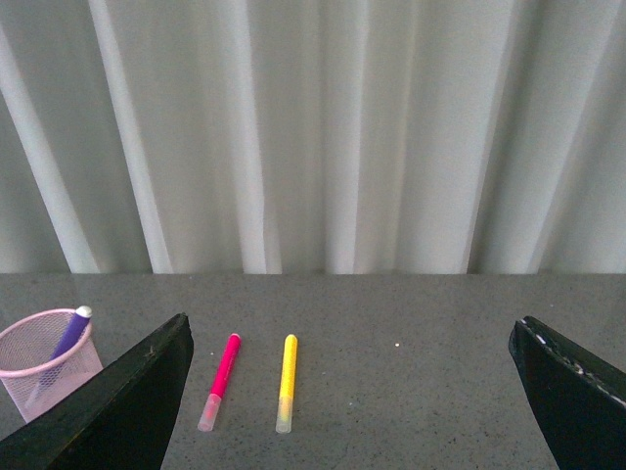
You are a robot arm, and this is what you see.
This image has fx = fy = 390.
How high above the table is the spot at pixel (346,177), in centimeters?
Roughly 16.9cm

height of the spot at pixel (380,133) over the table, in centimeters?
Roughly 23.1cm

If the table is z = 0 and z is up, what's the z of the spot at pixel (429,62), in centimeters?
Roughly 32.2cm

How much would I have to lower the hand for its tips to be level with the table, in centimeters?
Roughly 28.8cm

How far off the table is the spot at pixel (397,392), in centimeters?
Roughly 0.0cm

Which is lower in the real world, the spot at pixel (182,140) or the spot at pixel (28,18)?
The spot at pixel (182,140)

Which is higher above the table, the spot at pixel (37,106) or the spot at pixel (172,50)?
The spot at pixel (172,50)

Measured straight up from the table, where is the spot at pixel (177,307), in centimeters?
Roughly 0.0cm

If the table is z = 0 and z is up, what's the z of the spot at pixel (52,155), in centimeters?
Roughly 21.0cm

